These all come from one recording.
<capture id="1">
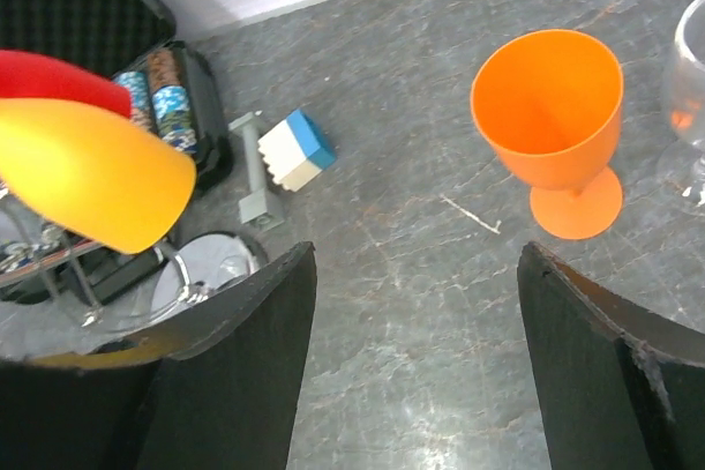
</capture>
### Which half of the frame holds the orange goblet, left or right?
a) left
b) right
b)

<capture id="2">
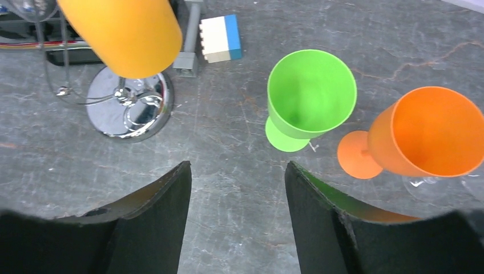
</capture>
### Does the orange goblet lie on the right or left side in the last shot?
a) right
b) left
a)

